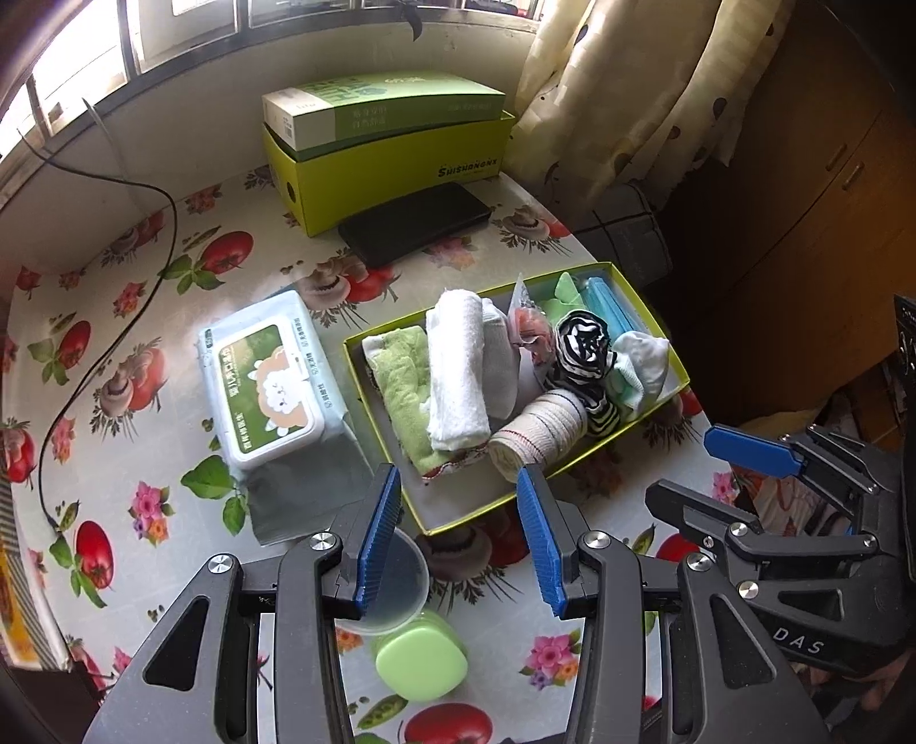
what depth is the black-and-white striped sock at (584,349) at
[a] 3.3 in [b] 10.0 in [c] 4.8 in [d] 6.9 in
b

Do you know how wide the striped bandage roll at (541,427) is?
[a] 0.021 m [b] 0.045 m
b

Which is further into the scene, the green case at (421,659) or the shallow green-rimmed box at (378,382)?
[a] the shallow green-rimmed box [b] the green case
a

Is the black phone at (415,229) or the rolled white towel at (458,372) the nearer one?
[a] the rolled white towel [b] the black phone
a

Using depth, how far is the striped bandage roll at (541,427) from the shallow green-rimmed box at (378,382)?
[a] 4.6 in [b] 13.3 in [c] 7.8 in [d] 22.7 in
a

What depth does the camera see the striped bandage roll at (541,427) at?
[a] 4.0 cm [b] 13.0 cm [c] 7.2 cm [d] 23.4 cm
d

